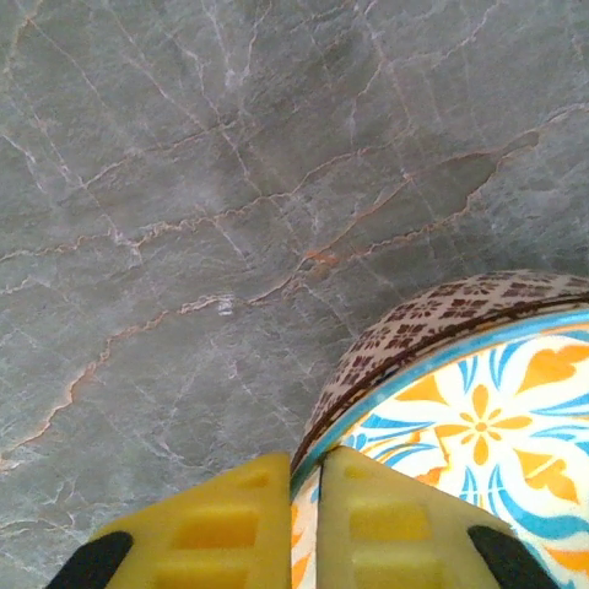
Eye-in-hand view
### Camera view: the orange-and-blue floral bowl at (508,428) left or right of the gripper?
Right

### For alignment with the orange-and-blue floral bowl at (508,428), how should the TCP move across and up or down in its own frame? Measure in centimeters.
6 cm to the right, then 3 cm down

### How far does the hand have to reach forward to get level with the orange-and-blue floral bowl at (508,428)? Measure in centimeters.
4 cm

